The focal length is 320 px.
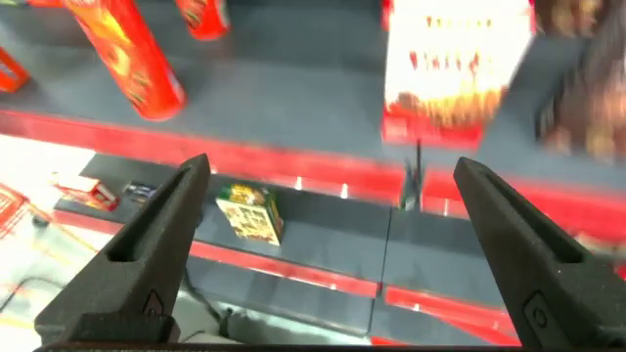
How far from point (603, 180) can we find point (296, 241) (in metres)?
0.562

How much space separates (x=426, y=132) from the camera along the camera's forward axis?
330 millimetres

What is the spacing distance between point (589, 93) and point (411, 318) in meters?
0.918

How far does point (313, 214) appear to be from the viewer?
2.569 ft

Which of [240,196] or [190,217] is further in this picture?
[240,196]

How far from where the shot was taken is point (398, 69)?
0.276 m

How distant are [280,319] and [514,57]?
45.73 inches

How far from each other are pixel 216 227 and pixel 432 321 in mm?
733

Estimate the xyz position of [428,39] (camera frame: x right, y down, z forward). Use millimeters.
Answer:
(92, -105, 250)

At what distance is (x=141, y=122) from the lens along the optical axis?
15.92 inches

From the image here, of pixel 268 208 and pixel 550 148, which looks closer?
pixel 550 148

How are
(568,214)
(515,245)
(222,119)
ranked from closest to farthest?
(515,245), (568,214), (222,119)

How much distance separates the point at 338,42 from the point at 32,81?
44.4 centimetres

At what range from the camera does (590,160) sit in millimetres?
318

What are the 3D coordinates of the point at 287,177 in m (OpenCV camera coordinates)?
(-0.028, 0.003, 0.372)

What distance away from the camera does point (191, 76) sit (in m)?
0.448

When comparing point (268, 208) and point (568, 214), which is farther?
point (268, 208)

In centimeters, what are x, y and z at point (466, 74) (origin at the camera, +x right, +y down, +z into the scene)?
(13.0, -8.4, 26.8)

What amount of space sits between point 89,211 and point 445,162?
0.902m

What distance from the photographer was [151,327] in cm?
6.4

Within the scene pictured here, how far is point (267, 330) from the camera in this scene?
1.180m

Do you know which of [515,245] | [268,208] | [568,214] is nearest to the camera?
[515,245]

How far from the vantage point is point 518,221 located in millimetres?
90
